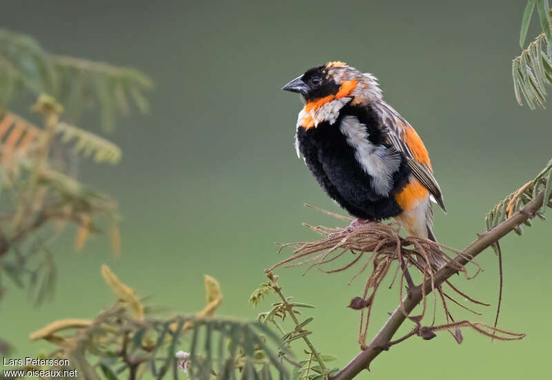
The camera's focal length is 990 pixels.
Prompt: For my lab report, what is the width of the bird at <363, 149> in centimetres? Leave out the unit.
Response: 4.8

Prompt: depth from camera for the bird at <363, 149>
In centimetres, please. Leave out the unit.
Response: 43.8

